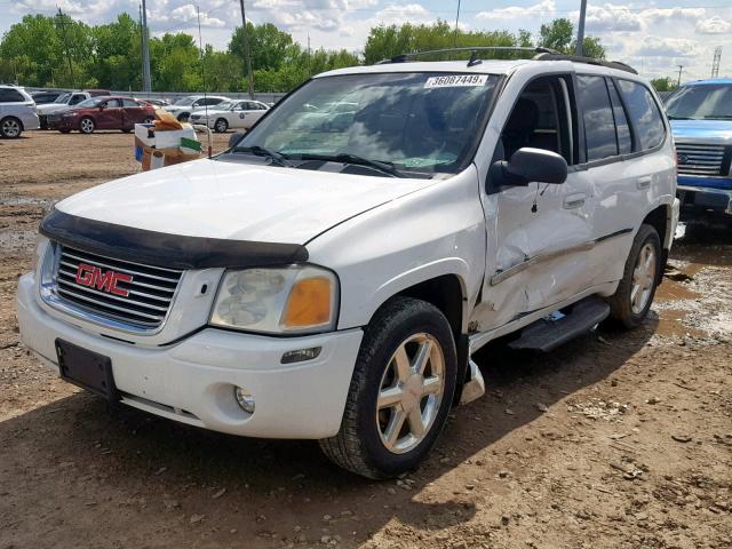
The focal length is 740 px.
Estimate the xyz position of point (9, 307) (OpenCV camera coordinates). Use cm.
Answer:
(-266, 24, 551)

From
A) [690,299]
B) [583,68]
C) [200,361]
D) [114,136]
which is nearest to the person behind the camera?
[200,361]

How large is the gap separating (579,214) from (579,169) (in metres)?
0.27

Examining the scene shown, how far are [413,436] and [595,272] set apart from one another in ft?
6.67

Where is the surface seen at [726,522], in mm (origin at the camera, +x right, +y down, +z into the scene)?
(1489, 1022, 3041)

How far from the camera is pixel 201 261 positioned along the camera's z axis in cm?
268

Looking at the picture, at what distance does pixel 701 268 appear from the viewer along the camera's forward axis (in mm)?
7922

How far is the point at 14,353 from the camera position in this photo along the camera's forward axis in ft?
14.9

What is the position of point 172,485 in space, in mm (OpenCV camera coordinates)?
(-822, 895, 3127)

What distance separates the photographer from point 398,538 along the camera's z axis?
282 centimetres

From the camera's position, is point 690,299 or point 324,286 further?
point 690,299

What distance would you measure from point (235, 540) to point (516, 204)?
2096 mm

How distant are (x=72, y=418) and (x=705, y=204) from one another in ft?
25.2

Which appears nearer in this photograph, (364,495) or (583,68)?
(364,495)

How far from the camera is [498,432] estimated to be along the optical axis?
3.77 meters

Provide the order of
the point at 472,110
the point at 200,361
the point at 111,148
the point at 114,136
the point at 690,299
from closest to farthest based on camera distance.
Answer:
the point at 200,361 < the point at 472,110 < the point at 690,299 < the point at 111,148 < the point at 114,136

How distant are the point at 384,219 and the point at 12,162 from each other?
15390 millimetres

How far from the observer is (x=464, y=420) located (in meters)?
3.89

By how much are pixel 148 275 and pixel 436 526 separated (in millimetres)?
1491

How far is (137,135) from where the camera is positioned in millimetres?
6512

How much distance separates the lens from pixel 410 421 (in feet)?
10.5

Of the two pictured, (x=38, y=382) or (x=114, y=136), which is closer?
(x=38, y=382)

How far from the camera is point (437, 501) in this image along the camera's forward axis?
3.09 m
